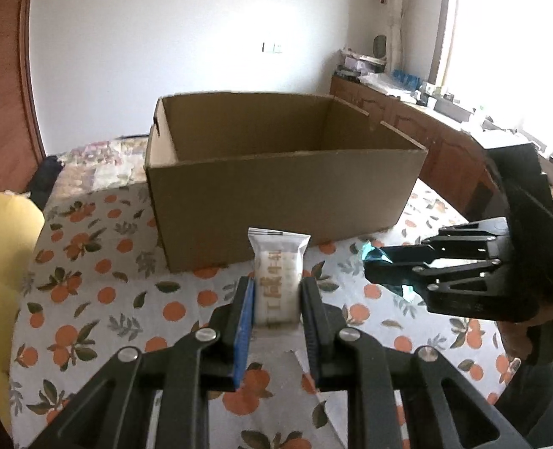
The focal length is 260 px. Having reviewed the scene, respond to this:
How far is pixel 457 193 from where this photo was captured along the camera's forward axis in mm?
1218

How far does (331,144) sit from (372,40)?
225.5cm

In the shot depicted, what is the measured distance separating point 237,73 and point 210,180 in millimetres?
1916

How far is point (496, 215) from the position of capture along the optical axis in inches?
39.38

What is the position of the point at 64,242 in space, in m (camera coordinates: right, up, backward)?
(-0.270, -0.024, -0.248)

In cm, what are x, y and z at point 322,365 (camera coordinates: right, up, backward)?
(1.4, -4.3, -7.0)

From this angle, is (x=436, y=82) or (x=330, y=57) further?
(x=330, y=57)

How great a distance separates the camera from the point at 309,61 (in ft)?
6.08

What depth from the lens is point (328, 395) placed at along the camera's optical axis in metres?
0.17

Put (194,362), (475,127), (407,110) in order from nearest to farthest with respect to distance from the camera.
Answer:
(194,362), (475,127), (407,110)

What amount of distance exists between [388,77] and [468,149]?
99.0 centimetres

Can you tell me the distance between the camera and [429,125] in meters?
1.28

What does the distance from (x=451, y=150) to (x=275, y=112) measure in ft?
4.20

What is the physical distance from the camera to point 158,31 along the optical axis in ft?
4.18

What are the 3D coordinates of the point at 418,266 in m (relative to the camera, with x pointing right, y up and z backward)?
(0.106, -0.032, -0.172)

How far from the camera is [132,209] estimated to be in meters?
0.31

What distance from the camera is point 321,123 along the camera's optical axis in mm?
447

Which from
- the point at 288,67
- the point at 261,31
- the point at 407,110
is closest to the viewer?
the point at 407,110

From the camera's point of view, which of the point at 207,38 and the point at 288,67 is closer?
the point at 207,38

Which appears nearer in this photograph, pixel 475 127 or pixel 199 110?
pixel 199 110

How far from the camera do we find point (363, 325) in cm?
22.4

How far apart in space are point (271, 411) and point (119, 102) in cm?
203.1

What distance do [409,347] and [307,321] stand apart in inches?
7.09
